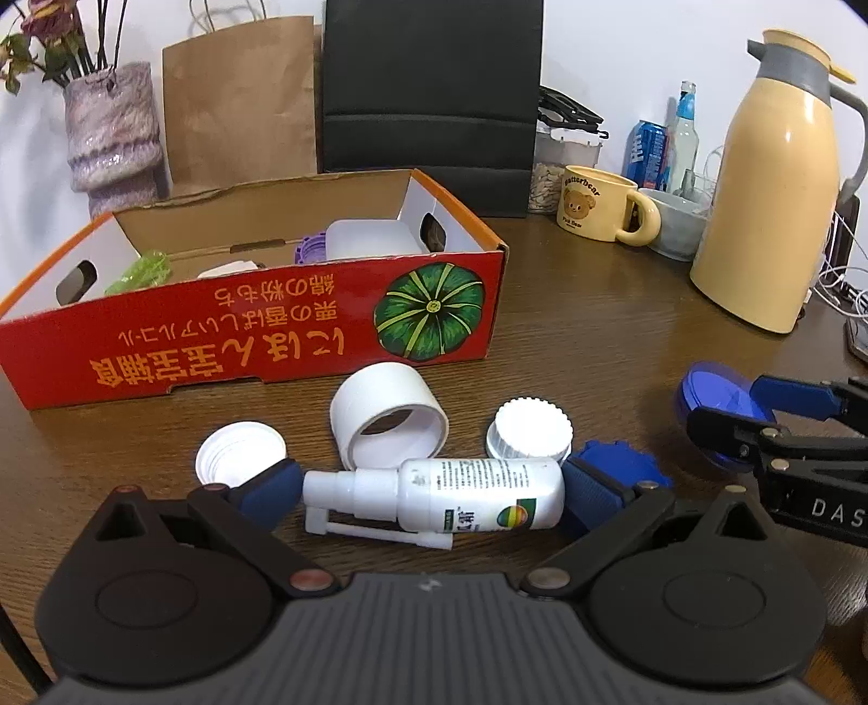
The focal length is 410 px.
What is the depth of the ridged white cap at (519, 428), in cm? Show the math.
Real size ≈ 3.9 cm
Edge pixels: (488, 426), (573, 432)
Size in the image = sqrt((573 - 488)^2 + (432 - 426)^2) = 85 px
Depth = focal length * real size / size in the image = 410 * 3.9 / 85 = 18.8 cm
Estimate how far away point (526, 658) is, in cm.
4.2
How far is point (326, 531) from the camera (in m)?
0.143
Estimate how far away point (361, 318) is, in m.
0.201
